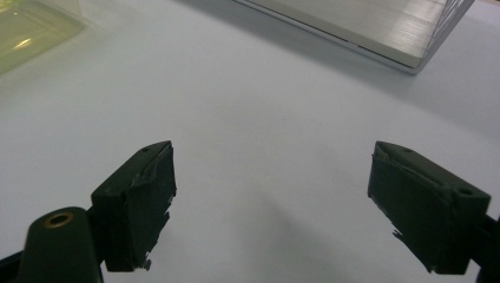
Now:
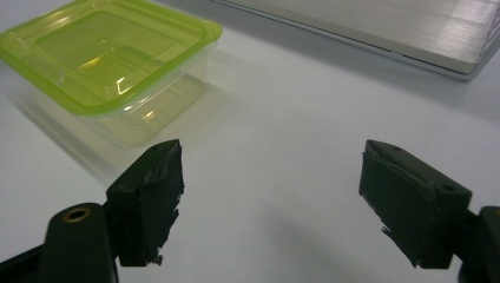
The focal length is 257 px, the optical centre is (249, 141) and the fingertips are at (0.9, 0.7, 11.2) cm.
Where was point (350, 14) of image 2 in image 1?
[311, 2]
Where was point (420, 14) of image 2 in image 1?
[376, 8]
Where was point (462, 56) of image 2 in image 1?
[411, 50]
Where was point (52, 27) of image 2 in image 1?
out of view
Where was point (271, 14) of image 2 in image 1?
out of view
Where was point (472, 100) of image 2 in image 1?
[418, 94]
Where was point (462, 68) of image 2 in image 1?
[410, 62]
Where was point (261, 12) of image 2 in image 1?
out of view
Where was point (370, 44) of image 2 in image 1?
[329, 33]
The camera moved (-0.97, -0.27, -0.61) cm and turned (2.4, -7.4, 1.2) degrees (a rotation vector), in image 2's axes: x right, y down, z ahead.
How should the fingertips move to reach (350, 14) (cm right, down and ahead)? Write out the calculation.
In image 1: (311, 2)
Lens distortion: small
Corrected for the turn = (311, 2) rotated by (-2.4, 7.4, -1.2) degrees = (343, 9)
Parallax in x = 343 − 350 = -7 px, too small to triangulate
Estimated depth ≈ 26.1 cm
Right of the camera ≈ 10.4 cm
Down from the camera ≈ -13.0 cm
From the fingertips = (right, down, depth) − fingertips = (10.4, -13.0, 26.1) − (0.9, 0.7, 11.2) = (9.5, -13.7, 14.9) cm
Between the fingers? no
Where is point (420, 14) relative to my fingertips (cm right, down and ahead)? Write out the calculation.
In image 1: (376, 8)
Lens distortion: small
Corrected for the turn = (376, 8) rotated by (-2.4, 7.4, -1.2) degrees = (414, 9)
Parallax in x = 414 − 420 = -6 px, too small to triangulate
Estimated depth ≈ 25.7 cm
Right of the camera ≈ 17.3 cm
Down from the camera ≈ -12.8 cm
From the fingertips = (right, down, depth) − fingertips = (17.3, -12.8, 25.7) − (0.9, 0.7, 11.2) = (16.4, -13.5, 14.5) cm
Between the fingers? no
